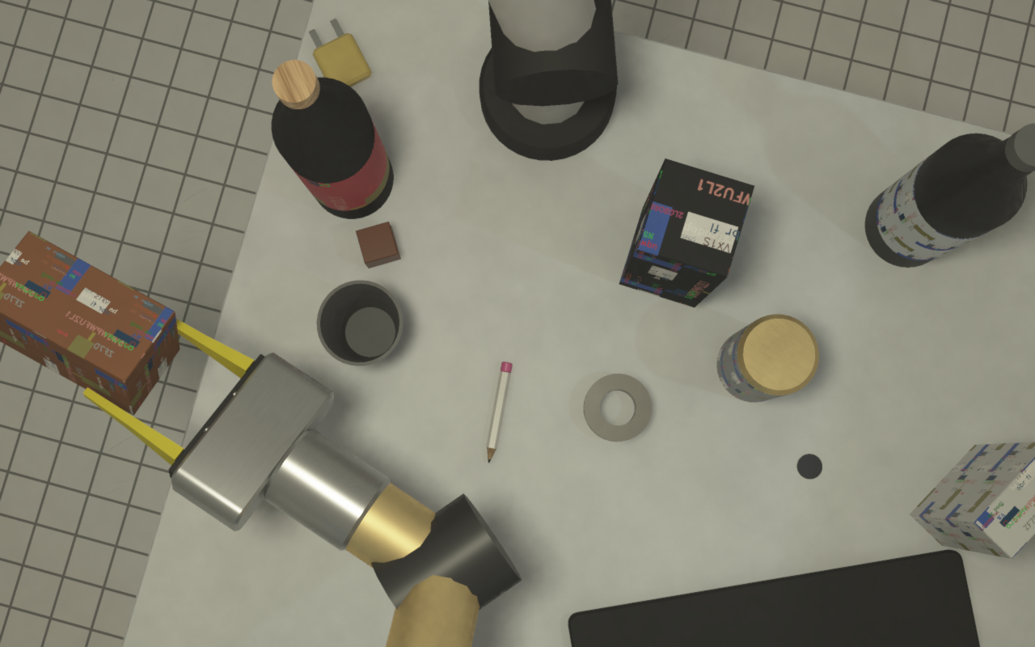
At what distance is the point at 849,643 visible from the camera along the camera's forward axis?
1.127 meters

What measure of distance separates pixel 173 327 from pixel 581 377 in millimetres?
370

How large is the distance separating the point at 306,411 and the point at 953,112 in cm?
127.5

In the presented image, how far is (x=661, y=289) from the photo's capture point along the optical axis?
113.2 centimetres

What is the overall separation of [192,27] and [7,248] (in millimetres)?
420

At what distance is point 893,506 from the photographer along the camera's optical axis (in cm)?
115.2

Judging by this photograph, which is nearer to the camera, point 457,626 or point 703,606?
point 457,626

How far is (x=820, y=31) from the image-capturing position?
6.268 feet

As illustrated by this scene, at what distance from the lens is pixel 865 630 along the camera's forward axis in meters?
1.128

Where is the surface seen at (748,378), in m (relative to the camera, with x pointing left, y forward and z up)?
(-0.186, 1.045, -0.044)

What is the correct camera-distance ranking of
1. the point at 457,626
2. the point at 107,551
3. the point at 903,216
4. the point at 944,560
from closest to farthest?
1. the point at 457,626
2. the point at 903,216
3. the point at 944,560
4. the point at 107,551

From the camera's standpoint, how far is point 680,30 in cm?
191.2

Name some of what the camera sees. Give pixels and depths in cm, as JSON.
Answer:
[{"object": "box", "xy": [84, 323], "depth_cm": 94.7}, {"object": "cup", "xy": [360, 323], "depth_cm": 116.8}]

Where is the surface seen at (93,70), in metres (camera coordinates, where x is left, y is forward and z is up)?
(0.624, 1.910, 0.372)

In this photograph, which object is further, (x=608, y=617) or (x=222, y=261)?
(x=222, y=261)

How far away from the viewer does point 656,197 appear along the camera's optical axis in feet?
3.242

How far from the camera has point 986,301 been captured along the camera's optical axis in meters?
1.171

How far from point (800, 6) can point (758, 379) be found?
1.036 metres
